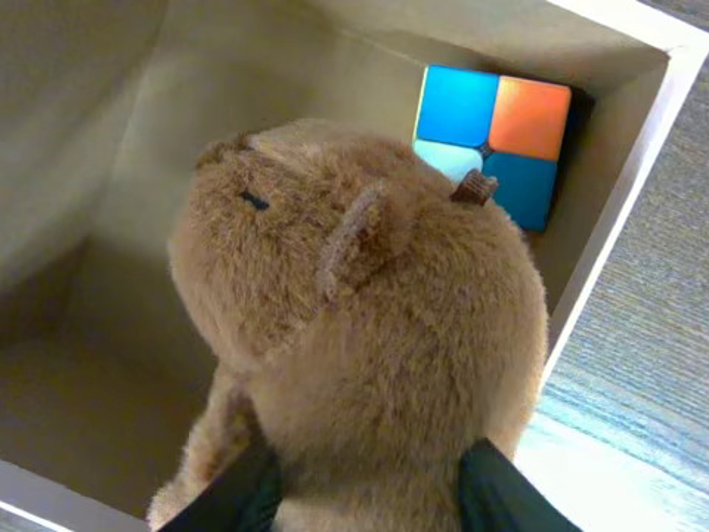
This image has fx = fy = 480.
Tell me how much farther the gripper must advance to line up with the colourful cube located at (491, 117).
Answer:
9.7 centimeters
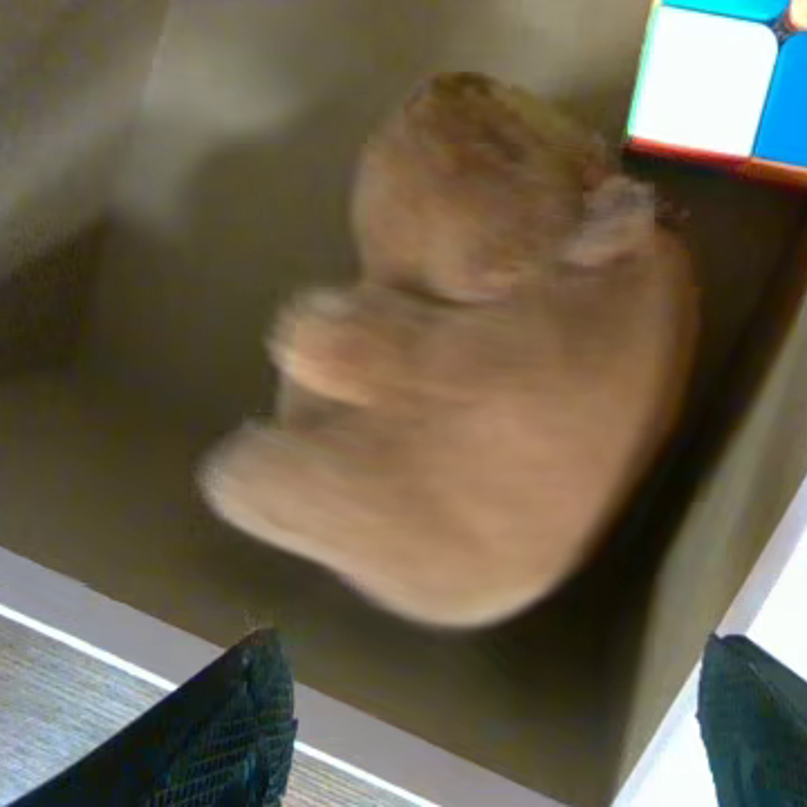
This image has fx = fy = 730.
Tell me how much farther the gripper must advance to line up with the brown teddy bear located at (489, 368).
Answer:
5.4 centimeters
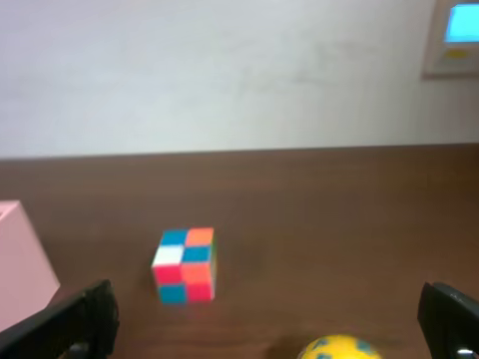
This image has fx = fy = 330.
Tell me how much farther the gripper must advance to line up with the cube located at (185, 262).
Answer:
15.7 centimeters
